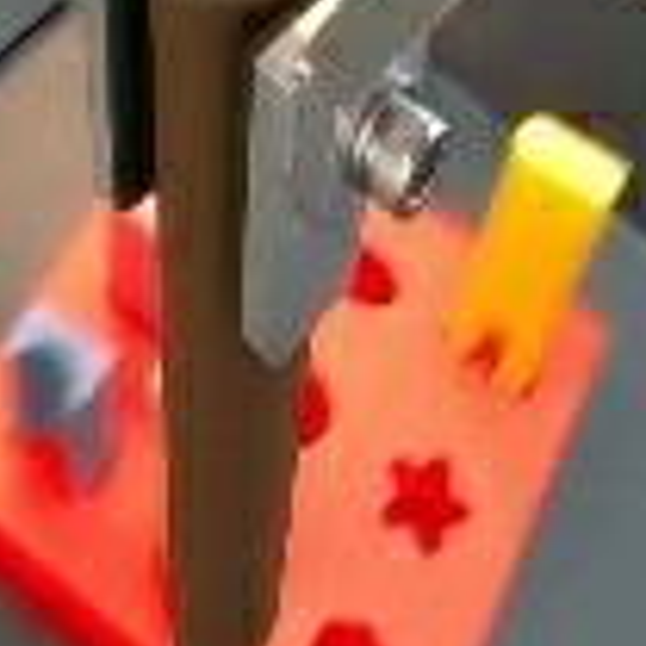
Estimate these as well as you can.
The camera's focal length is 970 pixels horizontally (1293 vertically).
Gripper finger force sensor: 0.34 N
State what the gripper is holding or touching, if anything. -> A long brown bar
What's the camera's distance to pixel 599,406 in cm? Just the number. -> 52.6
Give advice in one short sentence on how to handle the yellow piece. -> Grip it by its upper end and pull it along its length so it doesn't jam in the board.
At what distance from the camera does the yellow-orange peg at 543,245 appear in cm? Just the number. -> 40.7
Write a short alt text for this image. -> Robot gripper over a red shape-sorting board
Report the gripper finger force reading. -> The gripper finger force reading is 0.34 N.
